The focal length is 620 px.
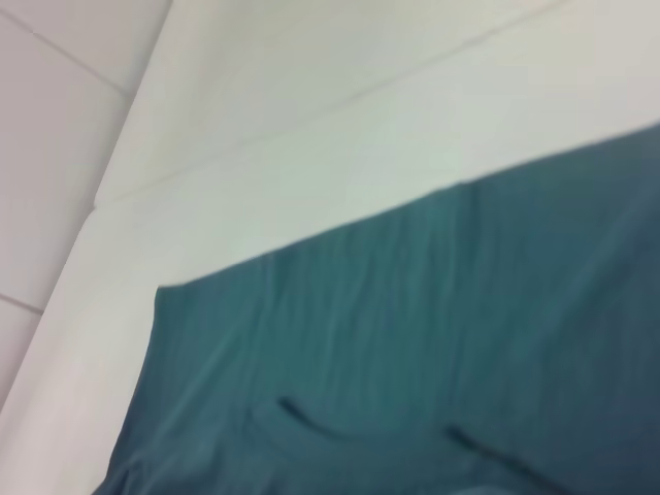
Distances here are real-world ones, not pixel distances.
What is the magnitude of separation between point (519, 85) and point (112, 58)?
87.2 centimetres

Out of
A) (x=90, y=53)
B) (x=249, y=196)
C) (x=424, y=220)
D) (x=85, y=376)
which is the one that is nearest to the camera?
(x=424, y=220)

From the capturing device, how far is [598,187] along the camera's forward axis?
0.34 m

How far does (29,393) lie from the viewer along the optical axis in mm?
834

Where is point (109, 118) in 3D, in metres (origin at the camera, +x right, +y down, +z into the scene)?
(-0.387, -0.224, 1.075)

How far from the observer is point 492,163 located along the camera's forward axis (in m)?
0.40

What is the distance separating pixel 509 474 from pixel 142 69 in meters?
1.03

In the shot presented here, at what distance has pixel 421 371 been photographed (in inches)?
14.36

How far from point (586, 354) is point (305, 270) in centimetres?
24.6

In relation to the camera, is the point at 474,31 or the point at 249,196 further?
the point at 249,196

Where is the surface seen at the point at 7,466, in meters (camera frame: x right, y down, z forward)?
(-0.406, 0.269, 0.777)

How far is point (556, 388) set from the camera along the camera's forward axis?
0.989ft

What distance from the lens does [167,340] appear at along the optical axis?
604 millimetres

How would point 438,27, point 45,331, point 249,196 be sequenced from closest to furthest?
point 438,27 → point 249,196 → point 45,331

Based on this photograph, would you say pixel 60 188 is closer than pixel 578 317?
No

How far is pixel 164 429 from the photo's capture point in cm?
54.0

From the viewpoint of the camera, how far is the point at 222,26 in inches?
35.90

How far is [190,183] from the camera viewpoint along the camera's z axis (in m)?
0.75

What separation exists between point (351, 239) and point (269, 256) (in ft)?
0.34

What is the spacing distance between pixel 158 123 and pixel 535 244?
0.72 m

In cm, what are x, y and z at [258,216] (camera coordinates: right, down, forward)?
(-7.4, -3.1, 59.2)

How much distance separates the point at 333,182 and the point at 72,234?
0.65m

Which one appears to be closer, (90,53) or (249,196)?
(249,196)
